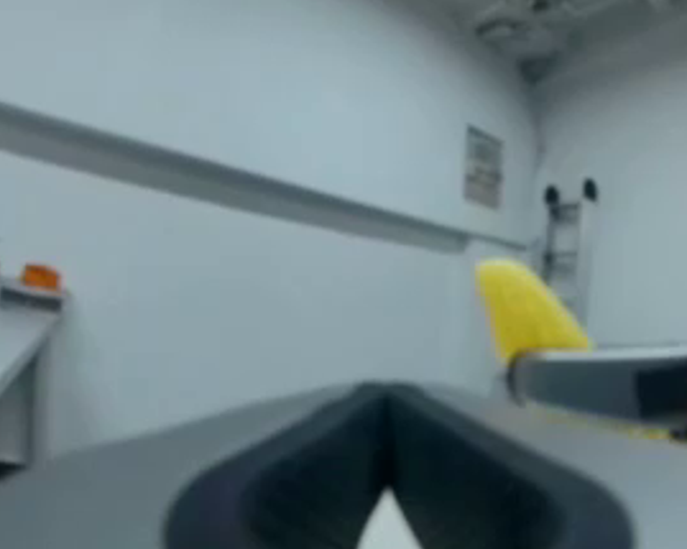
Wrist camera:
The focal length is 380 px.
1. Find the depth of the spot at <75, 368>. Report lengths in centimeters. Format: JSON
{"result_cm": 146.1}
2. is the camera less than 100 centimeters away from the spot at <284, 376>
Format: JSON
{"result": false}
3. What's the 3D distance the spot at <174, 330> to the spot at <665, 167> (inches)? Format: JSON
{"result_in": 119.1}
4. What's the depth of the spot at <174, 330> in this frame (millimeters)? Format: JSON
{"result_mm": 1660}
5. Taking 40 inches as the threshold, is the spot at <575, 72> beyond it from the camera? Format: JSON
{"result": true}
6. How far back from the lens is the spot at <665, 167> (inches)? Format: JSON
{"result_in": 78.3}
